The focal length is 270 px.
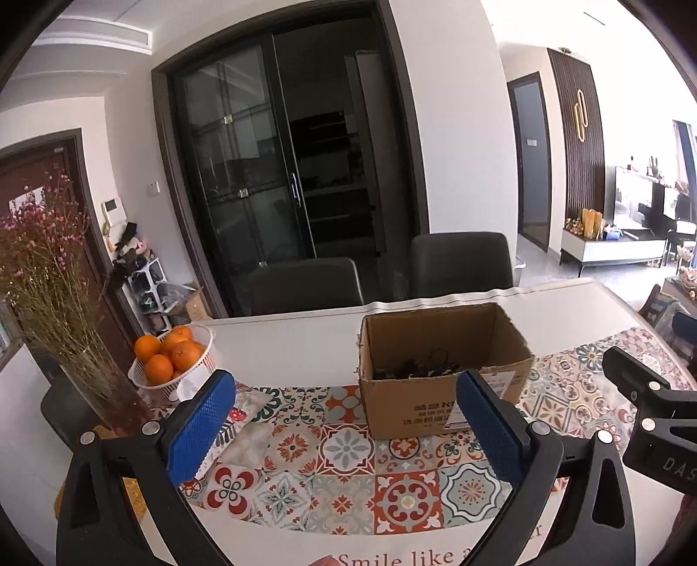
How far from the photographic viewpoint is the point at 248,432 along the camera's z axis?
433mm

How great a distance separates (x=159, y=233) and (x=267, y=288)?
4.443 ft

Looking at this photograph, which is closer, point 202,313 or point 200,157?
point 200,157

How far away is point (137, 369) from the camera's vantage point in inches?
20.70

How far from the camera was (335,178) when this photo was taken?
201.8cm

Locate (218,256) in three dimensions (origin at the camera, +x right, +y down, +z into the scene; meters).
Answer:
(-0.899, -0.280, 1.734)

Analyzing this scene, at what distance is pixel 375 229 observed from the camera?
1.74 meters

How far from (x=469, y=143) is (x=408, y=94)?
424 millimetres

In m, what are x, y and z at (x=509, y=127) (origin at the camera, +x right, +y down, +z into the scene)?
(0.942, -0.974, 1.101)

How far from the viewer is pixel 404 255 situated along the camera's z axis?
1767 millimetres

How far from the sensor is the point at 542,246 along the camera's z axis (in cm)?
260.1

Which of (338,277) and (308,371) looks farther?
(338,277)

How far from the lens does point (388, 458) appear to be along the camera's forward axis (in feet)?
1.17

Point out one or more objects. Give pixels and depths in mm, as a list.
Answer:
- patterned tablecloth [349,453]: 377 mm
- open cardboard box [444,392]: 313 mm

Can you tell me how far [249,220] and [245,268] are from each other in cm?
35.3

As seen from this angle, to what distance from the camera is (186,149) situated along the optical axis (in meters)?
1.35

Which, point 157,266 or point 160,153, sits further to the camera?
point 157,266

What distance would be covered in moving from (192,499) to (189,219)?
1714mm
